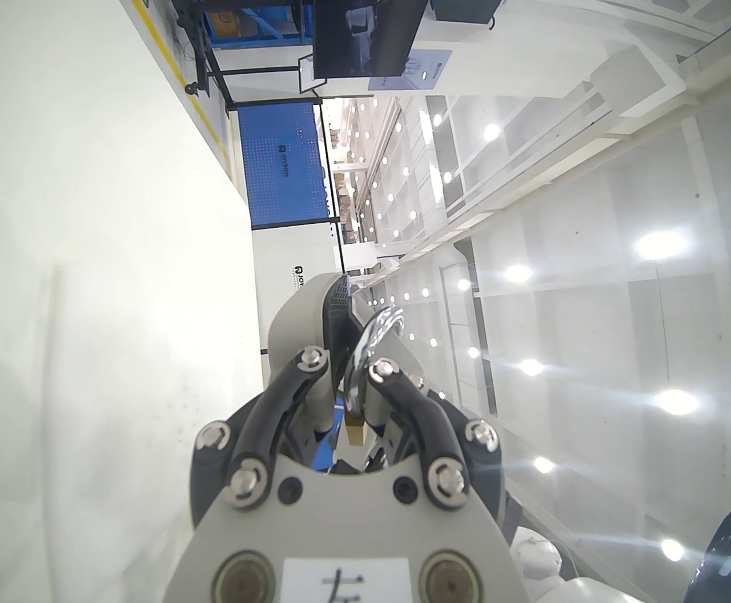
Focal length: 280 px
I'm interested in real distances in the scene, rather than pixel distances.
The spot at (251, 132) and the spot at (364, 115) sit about 25.5 feet from each other.
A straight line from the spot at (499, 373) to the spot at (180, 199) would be 32.8 feet long.
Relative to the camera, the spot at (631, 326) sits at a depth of 17.6 feet.
